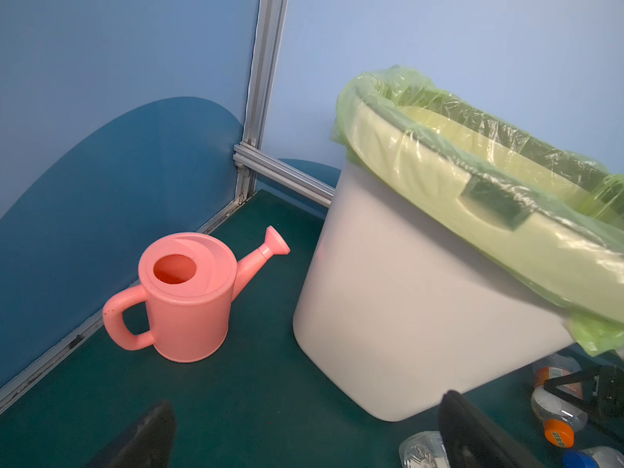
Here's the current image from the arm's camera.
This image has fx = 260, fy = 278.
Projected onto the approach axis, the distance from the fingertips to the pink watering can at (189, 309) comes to 144 millimeters.
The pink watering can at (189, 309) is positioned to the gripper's left.
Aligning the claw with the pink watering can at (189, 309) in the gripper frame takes 105 millimeters left and 65 millimeters down.
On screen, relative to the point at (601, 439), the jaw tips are higher.
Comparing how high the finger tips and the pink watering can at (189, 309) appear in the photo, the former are lower.
